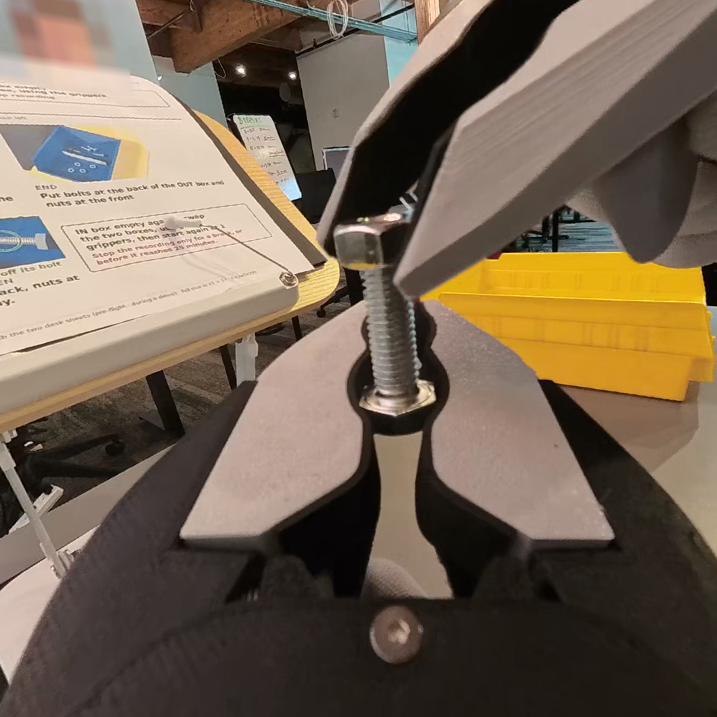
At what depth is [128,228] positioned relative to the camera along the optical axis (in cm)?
28.8

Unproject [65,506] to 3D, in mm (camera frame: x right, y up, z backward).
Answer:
(-255, -128, -406)

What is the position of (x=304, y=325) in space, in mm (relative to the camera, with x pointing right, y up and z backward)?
(-388, 272, -3258)

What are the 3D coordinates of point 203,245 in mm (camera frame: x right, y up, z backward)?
(-107, 81, -304)

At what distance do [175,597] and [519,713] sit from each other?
1.74 inches

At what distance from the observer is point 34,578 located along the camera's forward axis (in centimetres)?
32.9

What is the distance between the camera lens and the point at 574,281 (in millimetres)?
554

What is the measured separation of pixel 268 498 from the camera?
7.1 centimetres

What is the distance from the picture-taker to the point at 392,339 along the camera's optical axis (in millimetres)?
85

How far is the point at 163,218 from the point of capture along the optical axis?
30.6 centimetres

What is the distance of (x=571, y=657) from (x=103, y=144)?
0.39 metres

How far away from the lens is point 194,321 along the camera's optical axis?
252 mm

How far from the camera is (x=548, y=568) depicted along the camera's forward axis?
5.8cm

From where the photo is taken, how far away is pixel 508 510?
66 mm

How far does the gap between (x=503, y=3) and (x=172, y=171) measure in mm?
308
